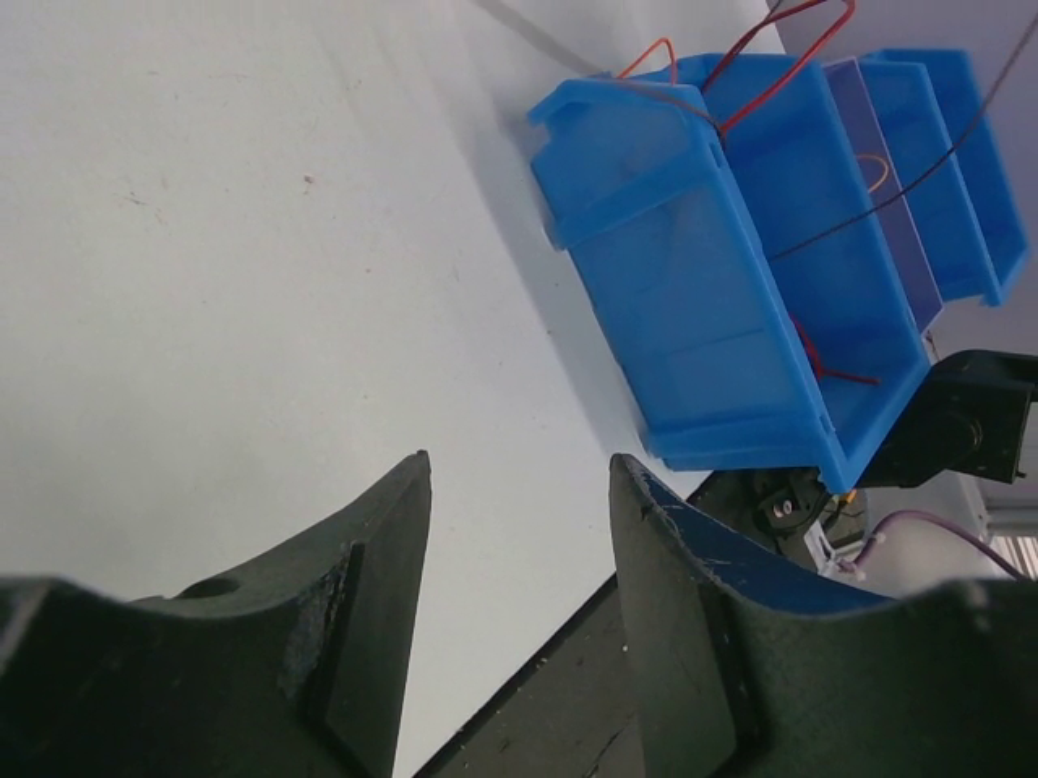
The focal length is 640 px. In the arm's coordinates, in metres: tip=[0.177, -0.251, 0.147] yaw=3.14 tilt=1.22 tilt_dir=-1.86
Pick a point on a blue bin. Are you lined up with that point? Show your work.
Blue bin: pixel (672, 219)
Going straight down, the gripper lands at: (311, 503)
Error right in the picture ≈ 0.140 m
Error up in the picture ≈ 0.138 m
Picture right, in the arm's axes = (cos(yaw), sin(yaw)) = (cos(3.14), sin(3.14)) = (-1.000, 0.002)
Picture up, in the arm's axes = (-sin(yaw), cos(yaw)) = (-0.002, -1.000)
Move = error right × picture right + error up × picture up = 0.140 × (-1.000, 0.002) + 0.138 × (-0.002, -1.000) = (-0.140, -0.138) m
Target = tip + move = (0.177, -0.251) + (-0.140, -0.138) = (0.037, -0.389) m
Length of the move = √((-0.140)² + (-0.138)²) = 0.197 m
Lined up (within 0.02 m)? 0.197 ≥ 0.02, so no
